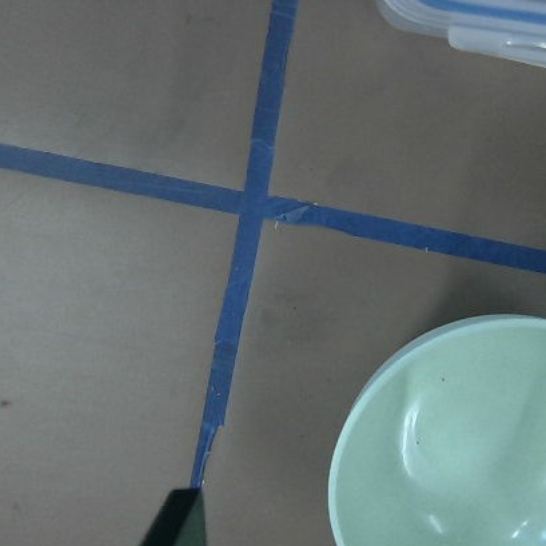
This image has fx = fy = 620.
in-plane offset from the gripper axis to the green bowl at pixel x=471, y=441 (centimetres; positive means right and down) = 4.7, 3.2
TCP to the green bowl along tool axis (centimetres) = 12.3
